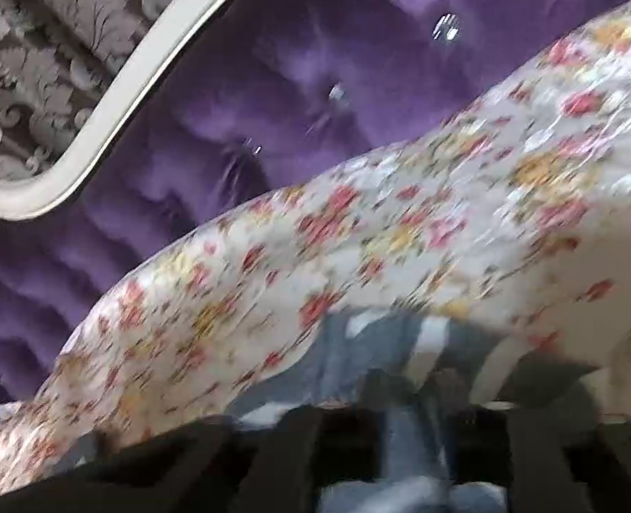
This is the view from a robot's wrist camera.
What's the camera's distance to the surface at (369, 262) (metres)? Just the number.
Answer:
0.288
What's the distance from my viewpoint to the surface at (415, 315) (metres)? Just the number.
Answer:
0.214
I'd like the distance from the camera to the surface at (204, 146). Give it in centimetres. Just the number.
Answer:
44.2
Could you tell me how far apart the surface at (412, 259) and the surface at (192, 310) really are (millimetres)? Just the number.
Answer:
214
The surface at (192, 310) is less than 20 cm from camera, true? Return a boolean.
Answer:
false
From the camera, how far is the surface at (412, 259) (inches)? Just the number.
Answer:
10.4
